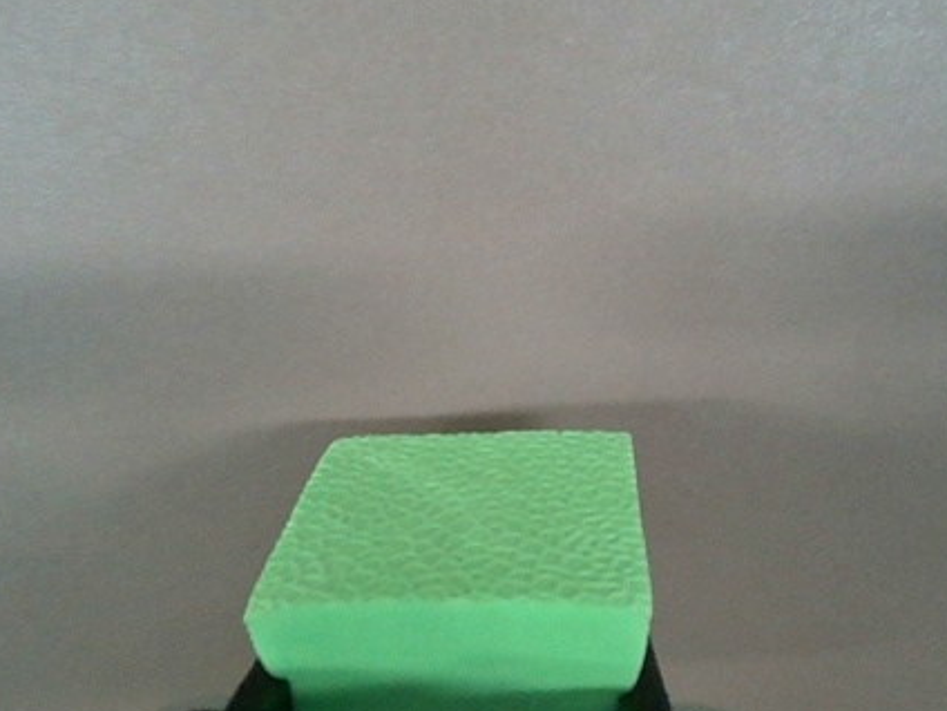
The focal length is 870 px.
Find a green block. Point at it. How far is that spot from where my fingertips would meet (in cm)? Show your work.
Where the fingertips would meet: pixel (464, 686), depth ≈ 16.4 cm
Green block: pixel (450, 607), depth ≈ 11.9 cm
Ahead = object depth - fingertip depth = 11.9 - 16.4 = -4.5 cm
Right of the fingertips ≈ 0.1 cm
Down from the fingertips ≈ -2.8 cm
Distance = √(ahead² + right² + down²) = √((-4.5)² + 0.1² + (-2.8)²) = 5.3 cm
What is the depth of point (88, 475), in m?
0.217
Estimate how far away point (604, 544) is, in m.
0.133
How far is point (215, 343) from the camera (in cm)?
21.2
